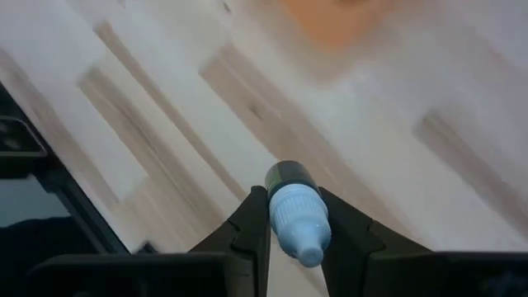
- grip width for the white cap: 16 mm
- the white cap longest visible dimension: 25 mm
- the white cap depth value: 80 mm
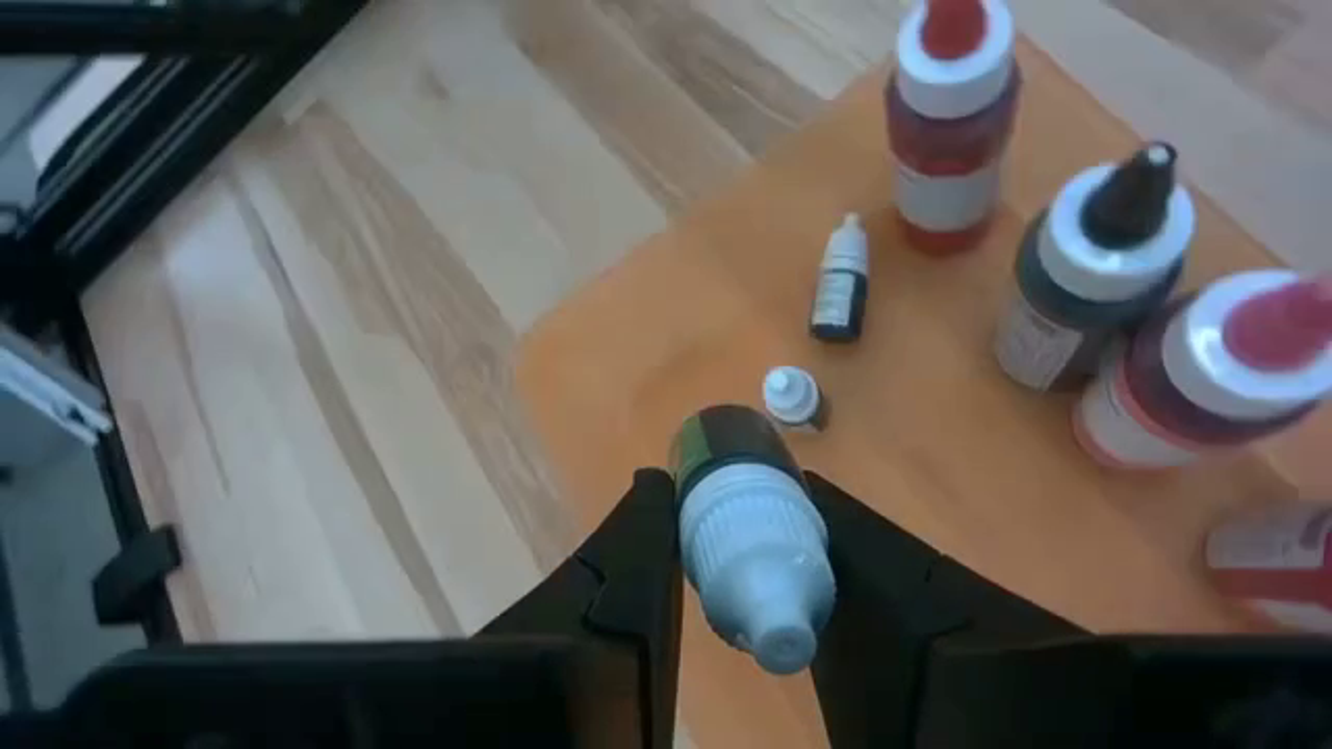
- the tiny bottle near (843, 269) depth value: 243 mm
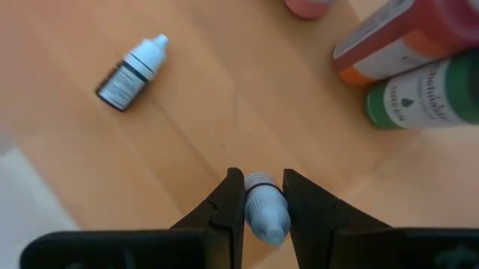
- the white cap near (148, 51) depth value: 132 mm
